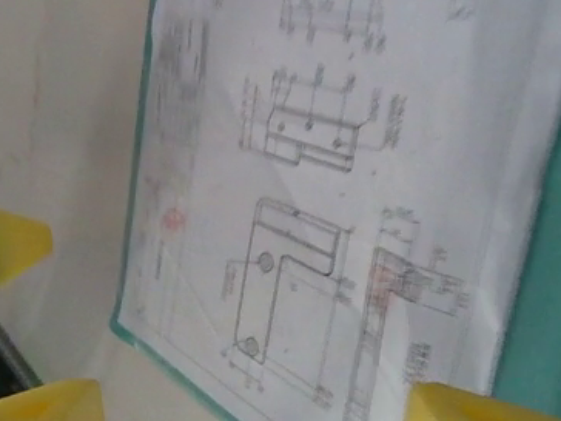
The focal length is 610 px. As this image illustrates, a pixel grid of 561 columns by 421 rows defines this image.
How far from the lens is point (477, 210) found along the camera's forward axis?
0.639 feet

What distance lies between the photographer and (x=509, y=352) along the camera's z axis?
0.629ft

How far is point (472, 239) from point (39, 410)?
15.1cm

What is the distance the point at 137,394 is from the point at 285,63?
8.23 inches

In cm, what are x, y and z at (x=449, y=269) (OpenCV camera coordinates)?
(5.5, 1.9, 20.3)

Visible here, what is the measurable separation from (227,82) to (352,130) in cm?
7.3

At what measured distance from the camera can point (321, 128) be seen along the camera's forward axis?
23.6 cm

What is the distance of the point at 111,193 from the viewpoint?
0.35 metres

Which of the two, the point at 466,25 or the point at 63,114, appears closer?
the point at 466,25

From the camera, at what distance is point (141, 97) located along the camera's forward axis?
1.055 ft

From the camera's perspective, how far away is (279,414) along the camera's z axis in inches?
10.44

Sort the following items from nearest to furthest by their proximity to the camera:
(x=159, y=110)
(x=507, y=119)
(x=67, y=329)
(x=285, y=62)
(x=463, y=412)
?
(x=463, y=412) < (x=507, y=119) < (x=285, y=62) < (x=159, y=110) < (x=67, y=329)

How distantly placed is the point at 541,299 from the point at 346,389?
8.7cm

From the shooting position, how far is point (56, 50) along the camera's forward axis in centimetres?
38.5

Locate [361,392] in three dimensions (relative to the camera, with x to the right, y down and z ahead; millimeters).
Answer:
(30, 69, 233)

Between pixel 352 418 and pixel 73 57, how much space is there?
27.2cm

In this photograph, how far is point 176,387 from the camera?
1.044ft

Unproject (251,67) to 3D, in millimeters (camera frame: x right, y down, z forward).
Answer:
(-13, -62, 260)

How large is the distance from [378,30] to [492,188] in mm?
69

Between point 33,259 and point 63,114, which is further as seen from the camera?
point 63,114

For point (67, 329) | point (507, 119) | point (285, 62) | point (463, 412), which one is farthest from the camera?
point (67, 329)

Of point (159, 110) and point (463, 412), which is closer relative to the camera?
point (463, 412)

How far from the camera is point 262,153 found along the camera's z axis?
10.24 inches
